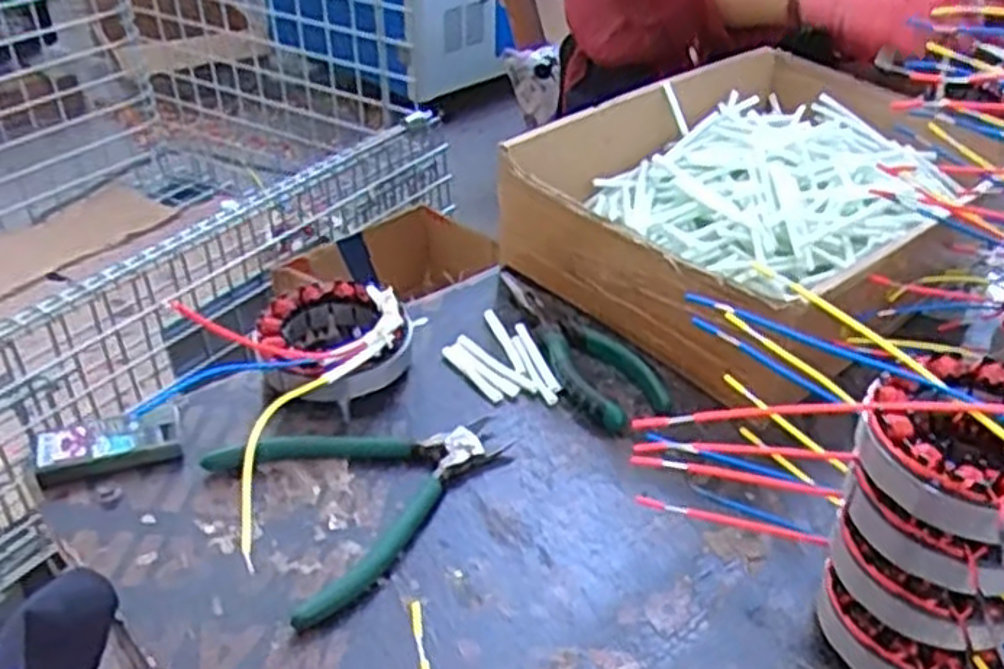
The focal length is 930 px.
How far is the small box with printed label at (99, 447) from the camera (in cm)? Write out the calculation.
Edges: (34, 463), (179, 429)
Real span parallel to the image plane ~ 7.7 cm
Apparent span = sqrt((179 - 34)**2 + (463 - 429)**2) = 149 px
Depth = focal length * real span / apparent span = 930 * 7.7 / 149 = 48.1 cm
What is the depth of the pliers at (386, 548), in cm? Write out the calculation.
Edges: (201, 465), (505, 447)
Real span parallel to the image plane ~ 15.5 cm
Apparent span = sqrt((505 - 201)**2 + (465 - 447)**2) = 305 px
Depth = focal length * real span / apparent span = 930 * 15.5 / 305 = 47.3 cm
